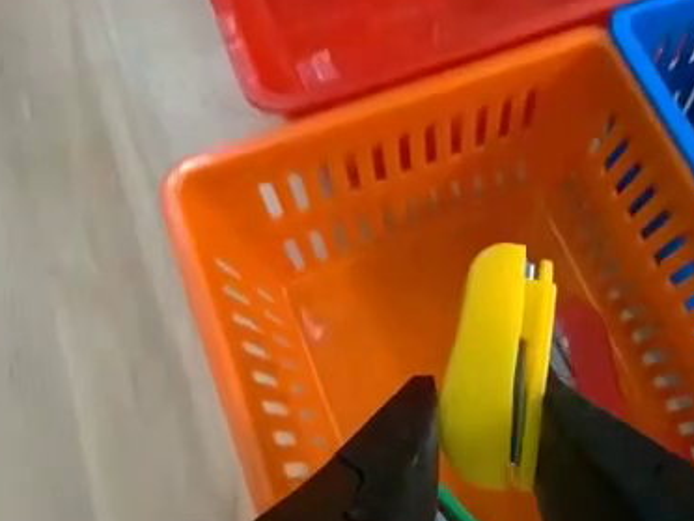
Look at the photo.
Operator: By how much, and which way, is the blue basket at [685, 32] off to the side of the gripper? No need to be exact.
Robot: Around 0.06 meters to the right.
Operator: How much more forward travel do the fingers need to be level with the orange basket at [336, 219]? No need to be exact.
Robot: 0.07 meters ahead.
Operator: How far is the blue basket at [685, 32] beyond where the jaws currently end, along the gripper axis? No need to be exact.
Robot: About 0.08 meters along the axis.
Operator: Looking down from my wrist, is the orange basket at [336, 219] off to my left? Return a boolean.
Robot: true
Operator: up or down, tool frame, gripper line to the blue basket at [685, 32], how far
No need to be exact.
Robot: That's 0.06 meters up, gripper frame.
